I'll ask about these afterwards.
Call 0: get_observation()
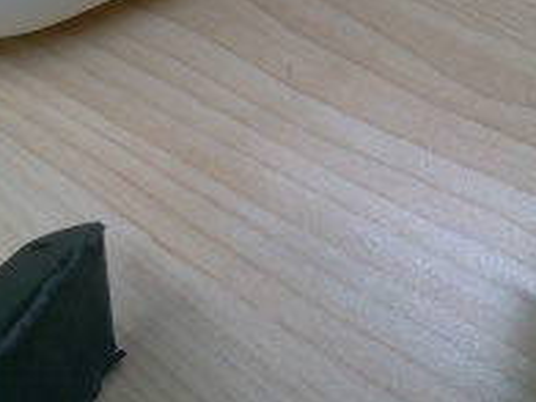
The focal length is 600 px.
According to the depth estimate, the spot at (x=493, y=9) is 14.4 cm from the camera.
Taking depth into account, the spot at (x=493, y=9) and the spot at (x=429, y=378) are 9.1 cm apart.
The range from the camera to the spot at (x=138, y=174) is 12.6 cm.
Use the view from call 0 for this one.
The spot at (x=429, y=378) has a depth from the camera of 10.5 cm.
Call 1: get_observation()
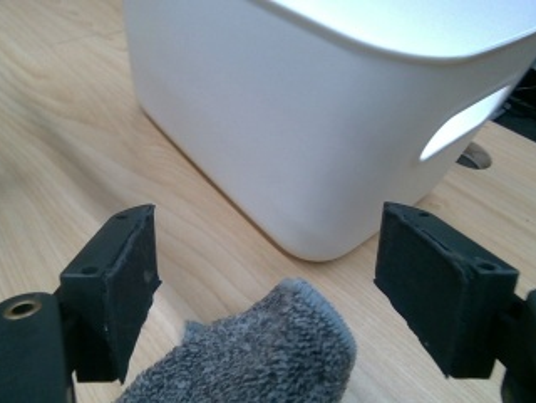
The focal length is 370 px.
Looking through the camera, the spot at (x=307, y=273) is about 23.9 cm away.
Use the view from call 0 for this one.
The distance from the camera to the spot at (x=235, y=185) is 12.2 cm.
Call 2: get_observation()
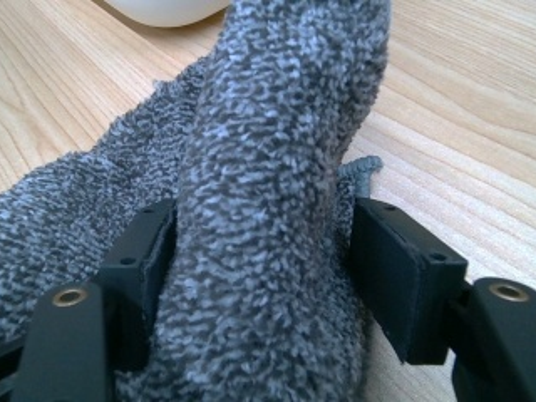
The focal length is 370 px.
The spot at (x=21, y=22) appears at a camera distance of 17.7 cm.
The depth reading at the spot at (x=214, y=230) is 6.6 cm.
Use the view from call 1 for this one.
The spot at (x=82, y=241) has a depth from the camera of 22.4 cm.
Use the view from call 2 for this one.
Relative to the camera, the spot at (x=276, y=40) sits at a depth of 8.8 cm.
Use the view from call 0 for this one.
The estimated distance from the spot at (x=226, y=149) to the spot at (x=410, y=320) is 5.0 cm.
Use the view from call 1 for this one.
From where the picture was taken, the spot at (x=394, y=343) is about 21.8 cm away.
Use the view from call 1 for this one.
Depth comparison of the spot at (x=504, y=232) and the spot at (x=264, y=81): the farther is the spot at (x=504, y=232).
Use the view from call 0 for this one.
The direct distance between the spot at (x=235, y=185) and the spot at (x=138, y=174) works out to 2.1 cm.
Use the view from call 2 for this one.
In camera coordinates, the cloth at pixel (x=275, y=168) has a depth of 7.7 cm.
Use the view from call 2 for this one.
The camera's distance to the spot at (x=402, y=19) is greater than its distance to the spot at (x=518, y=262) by 5.4 cm.
